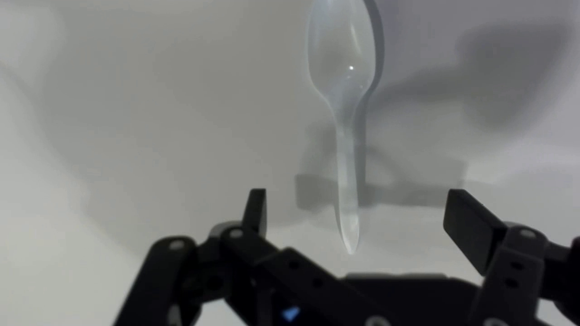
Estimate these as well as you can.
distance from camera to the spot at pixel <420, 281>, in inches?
Approx. 3.7 inches
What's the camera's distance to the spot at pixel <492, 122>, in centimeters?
Approx. 17.0 centimeters
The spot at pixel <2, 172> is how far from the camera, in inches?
Approx. 9.1 inches
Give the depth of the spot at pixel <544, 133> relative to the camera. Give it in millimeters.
Approx. 168 millimeters
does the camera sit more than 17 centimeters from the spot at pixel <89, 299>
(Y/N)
Y
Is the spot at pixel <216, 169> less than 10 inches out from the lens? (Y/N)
Y
